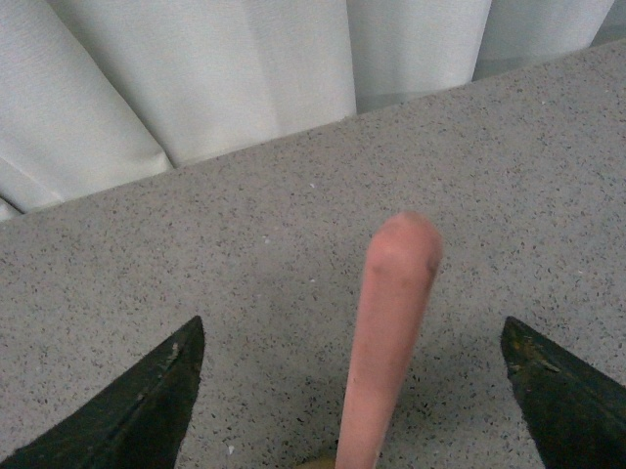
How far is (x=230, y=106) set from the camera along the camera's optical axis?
30.3 centimetres

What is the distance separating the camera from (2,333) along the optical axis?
0.281m

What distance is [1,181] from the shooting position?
311 millimetres

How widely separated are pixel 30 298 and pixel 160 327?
11.3cm

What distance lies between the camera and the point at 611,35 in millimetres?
373

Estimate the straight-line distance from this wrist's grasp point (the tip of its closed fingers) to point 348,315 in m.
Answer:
0.154

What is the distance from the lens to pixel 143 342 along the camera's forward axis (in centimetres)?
26.2

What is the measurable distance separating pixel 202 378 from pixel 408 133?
23.7 cm

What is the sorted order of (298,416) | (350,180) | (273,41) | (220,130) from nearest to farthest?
(298,416) < (273,41) < (350,180) < (220,130)

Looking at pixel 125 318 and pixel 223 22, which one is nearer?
pixel 223 22

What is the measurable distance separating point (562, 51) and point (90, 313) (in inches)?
17.68

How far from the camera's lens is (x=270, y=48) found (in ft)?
0.845

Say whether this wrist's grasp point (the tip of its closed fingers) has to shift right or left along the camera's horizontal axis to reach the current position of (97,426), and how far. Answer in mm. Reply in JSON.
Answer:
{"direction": "left", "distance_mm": 43}

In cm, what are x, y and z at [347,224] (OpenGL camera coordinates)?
(2.5, 1.1, -28.3)

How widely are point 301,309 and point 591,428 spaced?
195 mm

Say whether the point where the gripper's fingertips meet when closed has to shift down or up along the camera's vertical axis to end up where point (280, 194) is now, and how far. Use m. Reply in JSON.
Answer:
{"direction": "up", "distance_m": 0.057}

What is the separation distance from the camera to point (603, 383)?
0.241 ft

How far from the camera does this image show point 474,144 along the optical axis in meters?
0.301

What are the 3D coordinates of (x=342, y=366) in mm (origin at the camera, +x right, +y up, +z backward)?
(18, -78, -238)

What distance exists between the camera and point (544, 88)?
317 mm

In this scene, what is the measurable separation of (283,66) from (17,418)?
29.4cm

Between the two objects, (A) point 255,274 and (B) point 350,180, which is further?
(B) point 350,180

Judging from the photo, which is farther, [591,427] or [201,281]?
[201,281]

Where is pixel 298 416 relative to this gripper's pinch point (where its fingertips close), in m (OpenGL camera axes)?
(-0.016, -0.082, -0.128)

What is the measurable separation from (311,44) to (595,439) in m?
0.265

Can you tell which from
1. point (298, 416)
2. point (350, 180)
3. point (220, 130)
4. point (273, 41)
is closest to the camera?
point (298, 416)

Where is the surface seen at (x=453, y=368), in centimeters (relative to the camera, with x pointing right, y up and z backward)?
(8.3, -7.7, -23.0)
